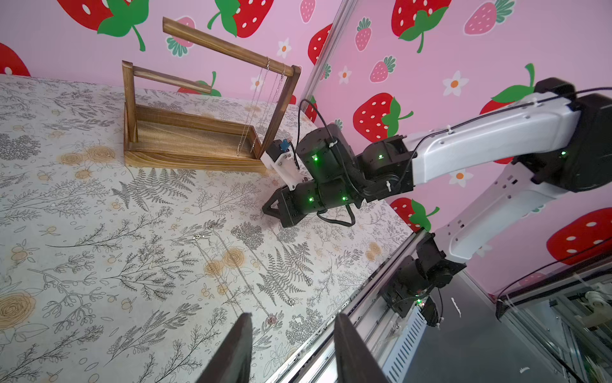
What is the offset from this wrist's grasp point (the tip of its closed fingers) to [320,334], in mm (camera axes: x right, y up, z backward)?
(37, -166, -270)

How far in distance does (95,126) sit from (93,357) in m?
0.396

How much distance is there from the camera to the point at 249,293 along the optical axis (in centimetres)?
35.5

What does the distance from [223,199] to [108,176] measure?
7.70 inches

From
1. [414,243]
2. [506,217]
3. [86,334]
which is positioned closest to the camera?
[86,334]

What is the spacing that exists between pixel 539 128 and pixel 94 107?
755mm

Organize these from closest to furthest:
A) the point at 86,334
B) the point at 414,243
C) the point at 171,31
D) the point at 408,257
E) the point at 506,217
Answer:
the point at 86,334
the point at 171,31
the point at 506,217
the point at 408,257
the point at 414,243

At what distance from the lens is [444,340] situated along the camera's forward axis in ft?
1.536

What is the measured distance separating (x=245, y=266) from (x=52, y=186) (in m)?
0.319

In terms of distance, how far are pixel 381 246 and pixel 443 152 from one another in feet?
1.151

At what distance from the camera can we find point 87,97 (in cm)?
46.6

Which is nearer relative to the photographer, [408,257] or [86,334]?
[86,334]

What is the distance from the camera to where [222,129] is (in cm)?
58.7

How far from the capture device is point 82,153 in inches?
15.06

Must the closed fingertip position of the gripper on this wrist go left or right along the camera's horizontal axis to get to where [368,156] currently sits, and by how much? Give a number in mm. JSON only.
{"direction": "right", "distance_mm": 105}

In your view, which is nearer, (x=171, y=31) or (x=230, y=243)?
(x=171, y=31)

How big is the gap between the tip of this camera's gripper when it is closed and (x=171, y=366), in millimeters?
272

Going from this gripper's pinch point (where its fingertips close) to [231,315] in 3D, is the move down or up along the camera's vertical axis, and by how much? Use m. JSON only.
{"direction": "down", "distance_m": 0.115}

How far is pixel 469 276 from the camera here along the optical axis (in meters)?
0.678

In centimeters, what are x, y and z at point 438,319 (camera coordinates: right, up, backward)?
(32.2, -25.9, -49.2)

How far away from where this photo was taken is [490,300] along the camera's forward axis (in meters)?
0.637

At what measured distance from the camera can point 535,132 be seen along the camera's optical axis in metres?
0.254

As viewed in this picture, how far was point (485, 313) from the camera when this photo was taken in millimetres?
585

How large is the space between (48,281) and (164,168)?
0.760 feet

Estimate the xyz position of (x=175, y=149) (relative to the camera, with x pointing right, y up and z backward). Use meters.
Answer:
(-0.275, 0.103, -0.481)

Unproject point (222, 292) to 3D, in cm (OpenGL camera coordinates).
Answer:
(-12.0, -13.9, -33.9)

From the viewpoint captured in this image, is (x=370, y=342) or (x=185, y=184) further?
(x=185, y=184)
